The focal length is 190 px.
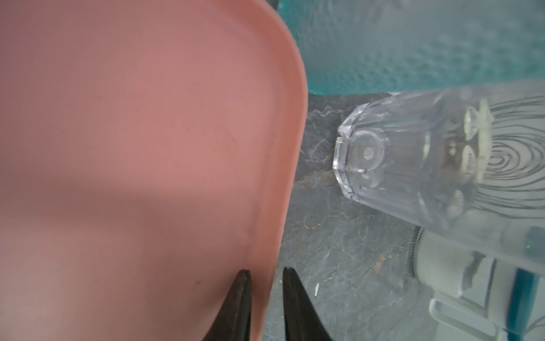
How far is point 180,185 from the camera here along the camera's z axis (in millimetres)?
77

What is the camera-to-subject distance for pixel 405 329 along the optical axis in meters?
0.237

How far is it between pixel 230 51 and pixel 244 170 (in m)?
0.049

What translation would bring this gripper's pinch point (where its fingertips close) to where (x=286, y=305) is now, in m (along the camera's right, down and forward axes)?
(0.009, 0.000, -0.018)

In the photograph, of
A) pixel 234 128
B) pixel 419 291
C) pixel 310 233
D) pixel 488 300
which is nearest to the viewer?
pixel 234 128

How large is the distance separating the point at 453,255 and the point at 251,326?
225 millimetres

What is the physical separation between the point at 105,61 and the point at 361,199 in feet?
0.466

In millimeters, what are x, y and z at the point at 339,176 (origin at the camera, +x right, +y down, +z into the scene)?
(50, 5, 132)

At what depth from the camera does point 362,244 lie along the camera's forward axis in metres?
0.161

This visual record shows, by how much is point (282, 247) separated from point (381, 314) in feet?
0.551

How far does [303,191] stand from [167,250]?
7.7 cm

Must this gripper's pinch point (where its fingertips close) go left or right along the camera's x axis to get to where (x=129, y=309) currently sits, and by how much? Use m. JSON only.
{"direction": "left", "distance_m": 0.050}

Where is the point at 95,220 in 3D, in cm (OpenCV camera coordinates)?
(-5.7, 1.6, 6.4)

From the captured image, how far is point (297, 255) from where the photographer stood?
121 mm

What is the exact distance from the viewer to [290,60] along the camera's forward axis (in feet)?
0.288

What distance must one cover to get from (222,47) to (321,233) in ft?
0.385

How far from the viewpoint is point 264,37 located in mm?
84

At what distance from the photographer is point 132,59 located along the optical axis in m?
0.065

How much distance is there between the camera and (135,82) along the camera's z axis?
0.216ft

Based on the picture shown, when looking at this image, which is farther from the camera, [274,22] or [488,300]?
[488,300]

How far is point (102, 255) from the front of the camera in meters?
0.066

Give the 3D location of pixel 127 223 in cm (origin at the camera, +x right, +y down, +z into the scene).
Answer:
(-5.0, 1.8, 6.9)

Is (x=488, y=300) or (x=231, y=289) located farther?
(x=488, y=300)

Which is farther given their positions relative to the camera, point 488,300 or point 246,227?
point 488,300

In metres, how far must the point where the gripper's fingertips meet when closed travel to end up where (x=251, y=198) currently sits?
0.037

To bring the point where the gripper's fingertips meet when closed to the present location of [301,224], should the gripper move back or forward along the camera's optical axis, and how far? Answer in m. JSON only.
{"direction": "forward", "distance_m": 0.026}

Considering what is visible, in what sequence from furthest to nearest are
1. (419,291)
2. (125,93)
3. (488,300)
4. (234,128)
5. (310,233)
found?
(419,291)
(488,300)
(310,233)
(234,128)
(125,93)
